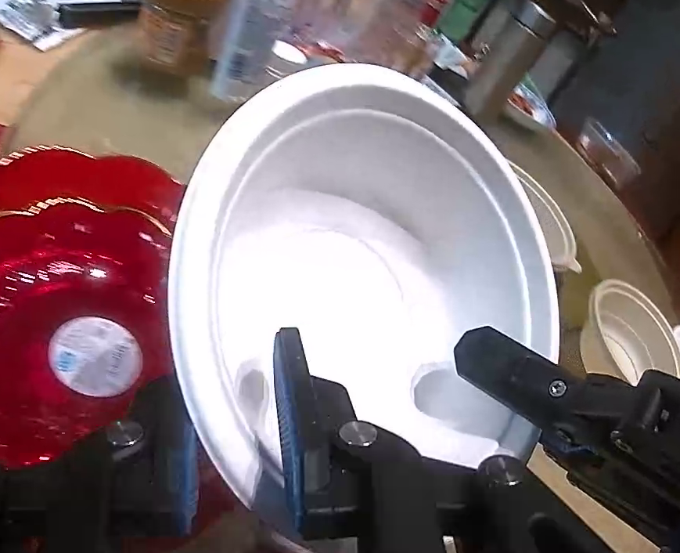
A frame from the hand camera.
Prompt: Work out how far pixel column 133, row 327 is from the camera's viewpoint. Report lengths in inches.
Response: 8.6 in.

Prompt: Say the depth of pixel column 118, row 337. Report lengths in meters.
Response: 0.213 m.

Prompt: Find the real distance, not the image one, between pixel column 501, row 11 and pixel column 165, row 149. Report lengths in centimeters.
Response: 152.6 cm.

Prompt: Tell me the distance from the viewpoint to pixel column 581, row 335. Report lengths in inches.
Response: 17.3 in.

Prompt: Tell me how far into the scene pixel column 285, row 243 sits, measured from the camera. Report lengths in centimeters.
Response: 13.9 cm.

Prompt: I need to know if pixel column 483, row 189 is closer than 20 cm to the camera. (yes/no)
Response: Yes.

